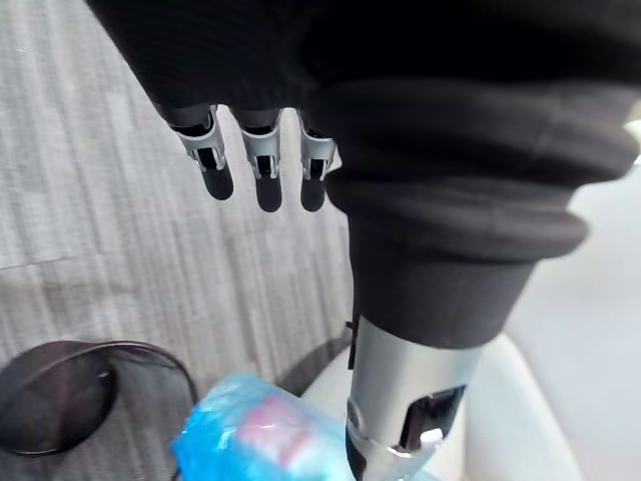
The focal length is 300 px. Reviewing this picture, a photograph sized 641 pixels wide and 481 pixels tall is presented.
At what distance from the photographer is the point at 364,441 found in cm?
9.4

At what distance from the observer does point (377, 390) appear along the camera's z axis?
0.265ft

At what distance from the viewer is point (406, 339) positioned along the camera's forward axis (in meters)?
0.07

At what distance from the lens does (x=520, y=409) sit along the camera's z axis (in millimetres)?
776

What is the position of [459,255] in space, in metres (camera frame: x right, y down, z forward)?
(0.027, 0.001, 0.061)

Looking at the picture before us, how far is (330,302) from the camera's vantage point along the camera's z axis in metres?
0.91

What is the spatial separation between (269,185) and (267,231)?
593 millimetres

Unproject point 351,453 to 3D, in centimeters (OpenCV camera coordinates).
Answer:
(0.8, 6.9, 10.4)

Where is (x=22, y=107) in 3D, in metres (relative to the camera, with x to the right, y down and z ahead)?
(-0.450, -0.212, 0.442)

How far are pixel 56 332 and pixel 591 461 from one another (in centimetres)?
118.9

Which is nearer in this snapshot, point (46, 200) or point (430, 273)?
point (430, 273)

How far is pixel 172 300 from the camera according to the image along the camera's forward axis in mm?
579

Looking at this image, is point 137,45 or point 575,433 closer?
point 137,45

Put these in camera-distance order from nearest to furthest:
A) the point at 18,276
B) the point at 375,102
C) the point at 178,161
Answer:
the point at 375,102, the point at 18,276, the point at 178,161

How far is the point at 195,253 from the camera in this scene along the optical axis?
61.9 centimetres

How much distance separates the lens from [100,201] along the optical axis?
19.81 inches

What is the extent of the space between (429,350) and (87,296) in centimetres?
58.0

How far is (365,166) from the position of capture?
0.210 feet

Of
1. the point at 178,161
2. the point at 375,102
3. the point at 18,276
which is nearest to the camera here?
the point at 375,102

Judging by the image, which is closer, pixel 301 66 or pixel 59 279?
pixel 301 66

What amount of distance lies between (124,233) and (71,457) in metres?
0.35

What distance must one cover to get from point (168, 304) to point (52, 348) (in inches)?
6.72
